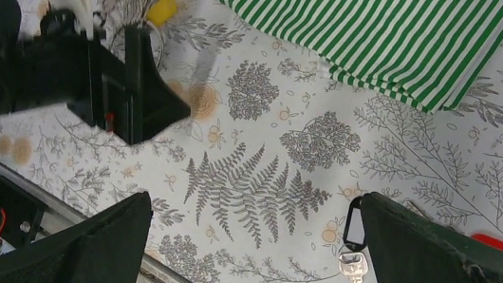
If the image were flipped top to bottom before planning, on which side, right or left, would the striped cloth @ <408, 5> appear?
right

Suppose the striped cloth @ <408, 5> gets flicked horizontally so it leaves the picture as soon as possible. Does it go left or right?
right

